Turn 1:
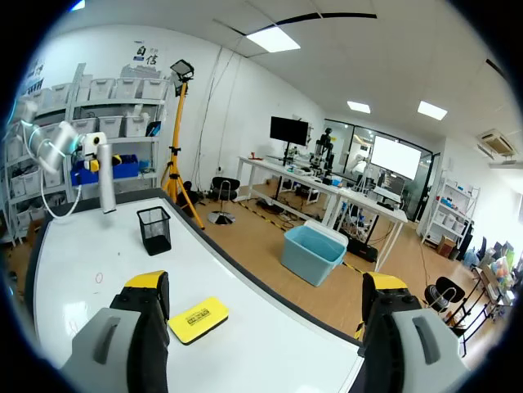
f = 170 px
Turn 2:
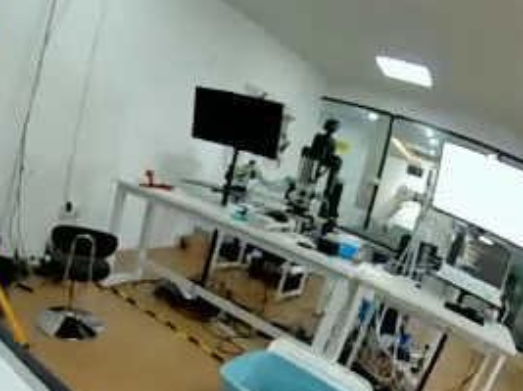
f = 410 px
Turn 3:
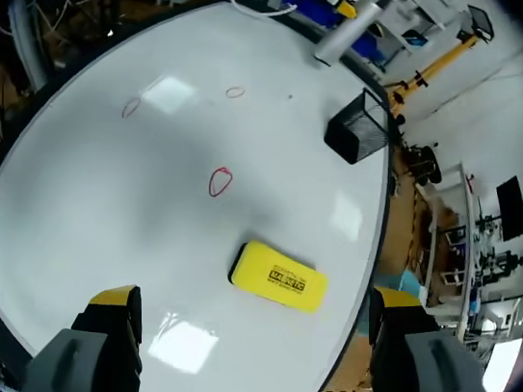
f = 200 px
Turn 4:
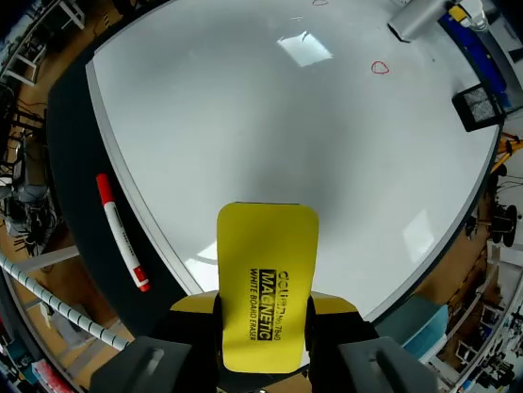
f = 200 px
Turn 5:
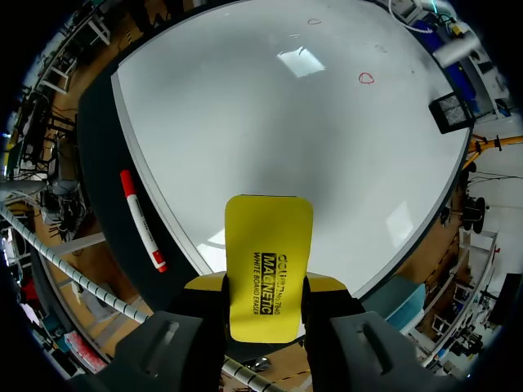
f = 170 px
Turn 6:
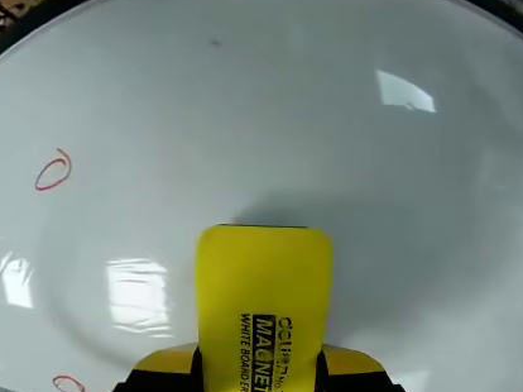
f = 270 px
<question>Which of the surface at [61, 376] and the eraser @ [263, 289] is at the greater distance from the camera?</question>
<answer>The surface at [61, 376].</answer>
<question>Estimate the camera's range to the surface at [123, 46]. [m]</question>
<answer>0.14 metres.</answer>
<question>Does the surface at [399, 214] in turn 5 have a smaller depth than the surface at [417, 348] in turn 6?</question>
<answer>No.</answer>
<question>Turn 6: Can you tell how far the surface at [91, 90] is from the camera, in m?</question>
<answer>0.14 metres.</answer>
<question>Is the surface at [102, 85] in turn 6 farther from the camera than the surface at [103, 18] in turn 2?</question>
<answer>No.</answer>
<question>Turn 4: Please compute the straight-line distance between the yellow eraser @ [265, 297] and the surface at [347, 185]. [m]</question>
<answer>0.15 metres.</answer>
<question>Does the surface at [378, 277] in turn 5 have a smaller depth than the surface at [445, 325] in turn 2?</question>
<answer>Yes.</answer>
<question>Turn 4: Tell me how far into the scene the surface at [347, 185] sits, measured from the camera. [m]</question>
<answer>0.19 metres.</answer>
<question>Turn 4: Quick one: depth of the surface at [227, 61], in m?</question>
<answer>0.19 metres.</answer>
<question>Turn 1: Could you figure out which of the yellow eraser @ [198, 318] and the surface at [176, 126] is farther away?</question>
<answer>The surface at [176, 126].</answer>
